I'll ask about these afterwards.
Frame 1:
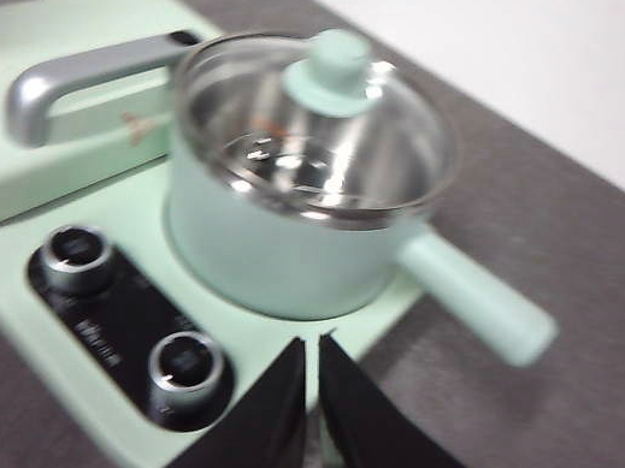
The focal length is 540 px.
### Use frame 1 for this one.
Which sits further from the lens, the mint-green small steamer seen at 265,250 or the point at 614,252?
The point at 614,252.

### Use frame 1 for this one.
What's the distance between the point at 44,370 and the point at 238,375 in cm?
9.3 centimetres.

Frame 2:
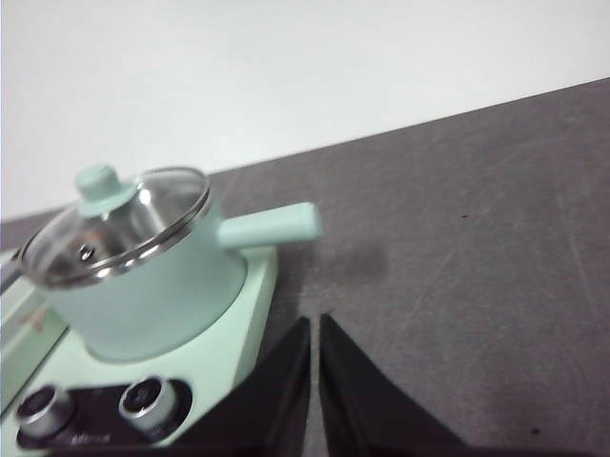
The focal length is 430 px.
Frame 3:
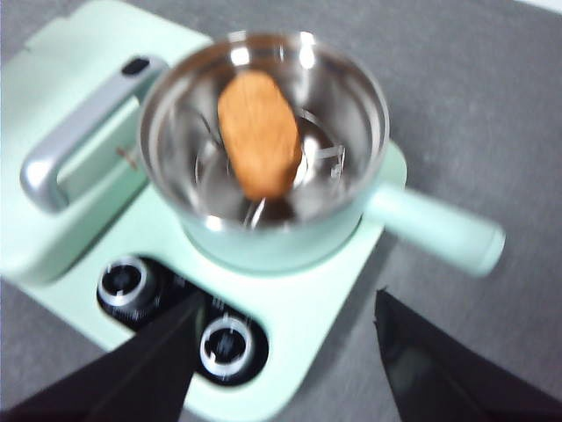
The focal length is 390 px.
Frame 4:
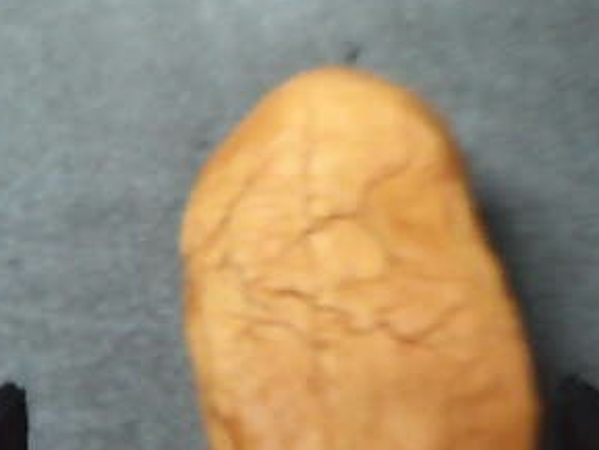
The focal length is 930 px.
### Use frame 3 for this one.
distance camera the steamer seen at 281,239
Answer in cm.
22.6 centimetres.

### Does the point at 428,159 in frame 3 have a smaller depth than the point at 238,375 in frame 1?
No.

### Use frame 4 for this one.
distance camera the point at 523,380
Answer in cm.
13.1 centimetres.

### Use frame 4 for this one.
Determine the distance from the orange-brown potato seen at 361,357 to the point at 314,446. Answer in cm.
1.3 centimetres.

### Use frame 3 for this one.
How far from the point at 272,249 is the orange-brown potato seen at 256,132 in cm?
7.3 centimetres.

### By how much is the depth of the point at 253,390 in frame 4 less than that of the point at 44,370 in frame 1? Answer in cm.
13.3 centimetres.

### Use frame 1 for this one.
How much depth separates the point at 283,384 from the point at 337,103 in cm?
18.0 centimetres.

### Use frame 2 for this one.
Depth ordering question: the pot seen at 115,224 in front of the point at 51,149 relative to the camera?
Yes.

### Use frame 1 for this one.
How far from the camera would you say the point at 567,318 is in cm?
45.7 centimetres.

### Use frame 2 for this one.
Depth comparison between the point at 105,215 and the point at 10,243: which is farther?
The point at 10,243.

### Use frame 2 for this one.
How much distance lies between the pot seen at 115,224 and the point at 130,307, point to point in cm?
6.3 centimetres.

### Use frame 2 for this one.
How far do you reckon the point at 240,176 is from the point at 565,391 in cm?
58.8 centimetres.

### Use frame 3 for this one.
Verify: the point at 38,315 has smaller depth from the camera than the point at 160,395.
No.

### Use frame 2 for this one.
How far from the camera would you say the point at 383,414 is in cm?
7.3 centimetres.

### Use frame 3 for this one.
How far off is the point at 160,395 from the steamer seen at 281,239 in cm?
14.0 centimetres.

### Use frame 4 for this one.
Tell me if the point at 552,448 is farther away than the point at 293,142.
Yes.

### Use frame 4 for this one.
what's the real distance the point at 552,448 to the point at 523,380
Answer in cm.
4.2 centimetres.

